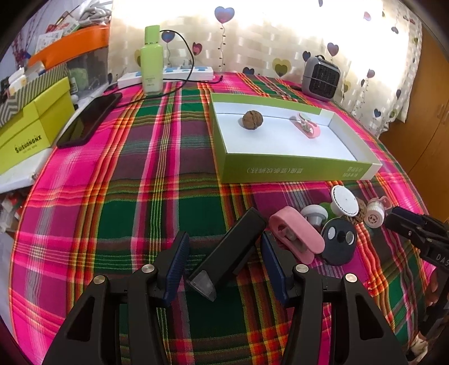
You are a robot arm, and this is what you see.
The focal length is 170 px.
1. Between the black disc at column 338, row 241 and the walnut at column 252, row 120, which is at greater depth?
I'd go with the walnut.
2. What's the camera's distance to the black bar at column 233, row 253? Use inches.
The camera is 3.9 inches from the black bar at column 233, row 253.
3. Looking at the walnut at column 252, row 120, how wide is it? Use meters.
Around 0.030 meters, I'd say.
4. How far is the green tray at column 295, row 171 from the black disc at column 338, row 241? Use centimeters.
It comes to 7.9 centimeters.
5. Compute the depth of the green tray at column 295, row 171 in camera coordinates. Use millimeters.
Roughly 159 millimeters.
